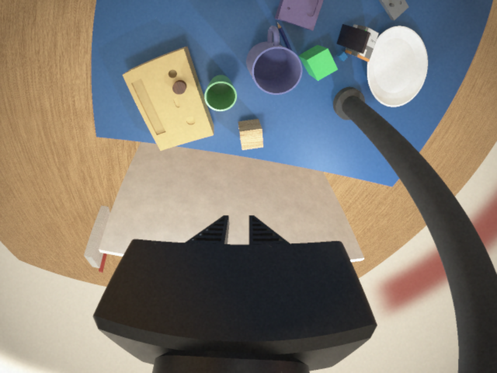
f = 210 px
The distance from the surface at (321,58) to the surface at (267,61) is 11 cm.
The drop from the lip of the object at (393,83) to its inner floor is 2 cm.
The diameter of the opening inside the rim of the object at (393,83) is 22 cm.
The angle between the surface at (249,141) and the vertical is 90°.
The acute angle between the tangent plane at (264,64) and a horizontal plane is 0°.
